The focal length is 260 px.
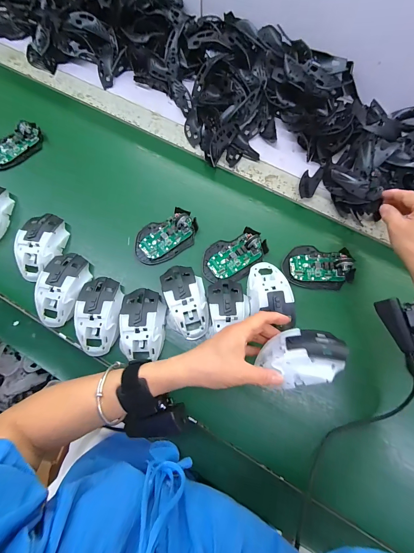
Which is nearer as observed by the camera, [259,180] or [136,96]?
[259,180]

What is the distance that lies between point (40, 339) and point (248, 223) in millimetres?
387

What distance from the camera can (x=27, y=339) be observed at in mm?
407

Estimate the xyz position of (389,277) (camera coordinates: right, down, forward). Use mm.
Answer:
(323, 2, 466)

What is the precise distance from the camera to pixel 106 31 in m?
0.580

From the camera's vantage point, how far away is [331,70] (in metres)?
0.517

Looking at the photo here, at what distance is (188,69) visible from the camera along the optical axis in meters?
0.586

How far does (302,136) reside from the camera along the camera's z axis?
0.507m

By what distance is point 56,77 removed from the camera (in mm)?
597

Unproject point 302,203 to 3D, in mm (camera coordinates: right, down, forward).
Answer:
(179, -136, 490)

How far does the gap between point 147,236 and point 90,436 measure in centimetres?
37.3

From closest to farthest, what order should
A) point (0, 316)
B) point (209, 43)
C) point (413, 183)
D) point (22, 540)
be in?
point (22, 540) < point (0, 316) < point (413, 183) < point (209, 43)

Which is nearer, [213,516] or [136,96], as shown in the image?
[213,516]

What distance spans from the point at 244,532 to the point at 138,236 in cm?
40.6

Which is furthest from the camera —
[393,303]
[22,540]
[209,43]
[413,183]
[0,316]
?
[209,43]

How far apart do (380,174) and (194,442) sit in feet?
1.815

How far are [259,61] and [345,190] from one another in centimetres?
31.1

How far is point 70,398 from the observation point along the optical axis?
11.80 inches

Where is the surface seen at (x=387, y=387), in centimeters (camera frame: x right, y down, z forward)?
(26.5, 16.4, 38.8)

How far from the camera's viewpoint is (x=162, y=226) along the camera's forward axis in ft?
1.511

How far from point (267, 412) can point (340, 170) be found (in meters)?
0.430

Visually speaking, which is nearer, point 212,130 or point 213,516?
point 213,516

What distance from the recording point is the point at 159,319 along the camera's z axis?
395mm
